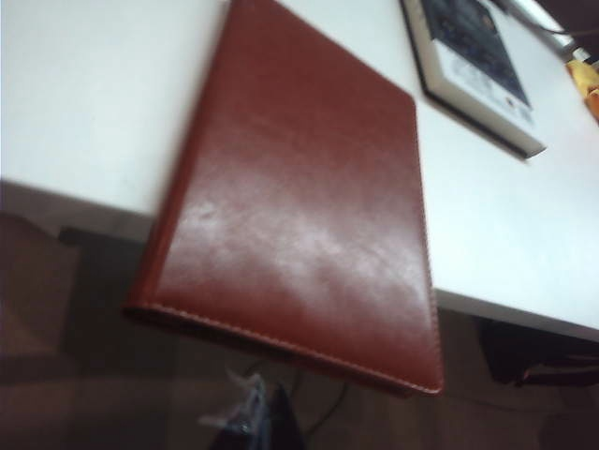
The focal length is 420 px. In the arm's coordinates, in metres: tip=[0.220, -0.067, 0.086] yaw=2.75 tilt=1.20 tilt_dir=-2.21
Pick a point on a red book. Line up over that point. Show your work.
Red book: at (300, 233)
Going straight down, the gripper lands at: (185, 429)
Gap right in the picture ~ 0.036 m
Gap up in the picture ~ 0.084 m
Picture right, in the arm's axes = (cos(yaw), sin(yaw)) = (cos(2.75), sin(2.75)) = (-0.924, 0.382)
Picture up, in the arm's axes = (-sin(yaw), cos(yaw)) = (-0.382, -0.924)
Move = gap right * picture right + gap up * picture up = 0.036 * (-0.924, 0.382) + 0.084 * (-0.382, -0.924) = (-0.065, -0.064) m
New position = tip + move = (0.220, -0.067) + (-0.065, -0.064) = (0.155, -0.131) m
Distance to move = sqrt((-0.065)**2 + (-0.064)**2) = 0.091 m
Already lined up (within 0.02 m)? 0.091 >= 0.02, so no
